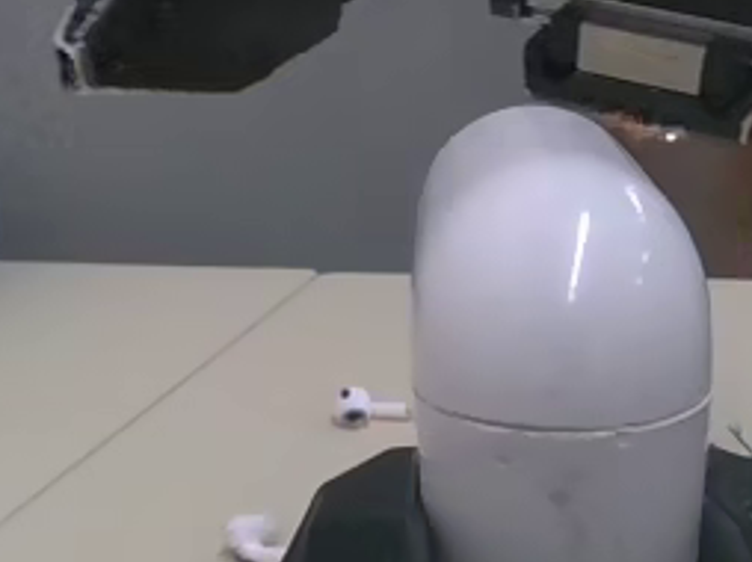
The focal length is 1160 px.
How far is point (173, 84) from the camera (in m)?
0.130
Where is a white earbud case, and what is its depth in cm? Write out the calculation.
Position in the image: (561, 448)
Opposite edges: (415, 424), (709, 424)
Size in pixels = 709 - 415 = 294 px
True size ≈ 2.0 cm
Distance from the camera = focal length × true size / size in pixels = 1160 × 2.0 / 294 = 7.9 cm
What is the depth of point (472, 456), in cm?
7.7
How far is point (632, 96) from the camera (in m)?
0.170
